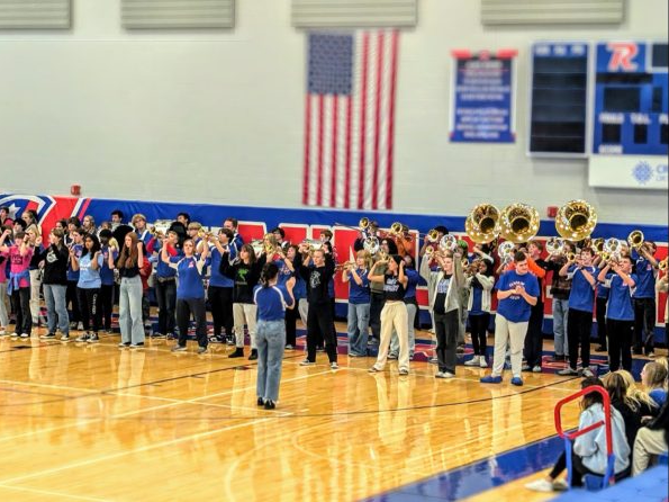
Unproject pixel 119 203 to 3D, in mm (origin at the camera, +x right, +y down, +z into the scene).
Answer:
(-4350, -968, 25342)

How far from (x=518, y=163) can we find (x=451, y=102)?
1.68 metres

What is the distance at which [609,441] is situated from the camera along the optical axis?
10860 millimetres

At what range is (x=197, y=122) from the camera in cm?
2487

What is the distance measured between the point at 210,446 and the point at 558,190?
10.7 meters

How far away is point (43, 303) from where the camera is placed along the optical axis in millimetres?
24435

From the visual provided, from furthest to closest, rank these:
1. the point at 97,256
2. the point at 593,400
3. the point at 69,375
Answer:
the point at 97,256 > the point at 69,375 > the point at 593,400

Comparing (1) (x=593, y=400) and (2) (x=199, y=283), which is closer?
(1) (x=593, y=400)

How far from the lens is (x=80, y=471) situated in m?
11.9

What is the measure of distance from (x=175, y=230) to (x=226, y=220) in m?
1.52

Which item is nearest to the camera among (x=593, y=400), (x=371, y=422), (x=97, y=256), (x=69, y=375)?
(x=593, y=400)

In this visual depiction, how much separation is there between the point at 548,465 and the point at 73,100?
54.3 feet

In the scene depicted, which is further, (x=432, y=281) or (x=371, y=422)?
(x=432, y=281)

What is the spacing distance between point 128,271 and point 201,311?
1.46m

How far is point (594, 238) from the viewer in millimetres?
21361

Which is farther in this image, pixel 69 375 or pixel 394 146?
pixel 394 146

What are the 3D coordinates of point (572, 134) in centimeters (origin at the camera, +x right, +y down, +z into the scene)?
(404, -197, 2120)

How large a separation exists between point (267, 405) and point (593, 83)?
8.96 m

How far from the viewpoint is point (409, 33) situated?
23.0 metres

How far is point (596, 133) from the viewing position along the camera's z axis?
21.0m

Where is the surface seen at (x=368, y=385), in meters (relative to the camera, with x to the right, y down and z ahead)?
(0.46, 1.82, 16.95)

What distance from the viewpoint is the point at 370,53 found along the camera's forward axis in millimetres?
23235

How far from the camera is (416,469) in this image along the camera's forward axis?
12.2m
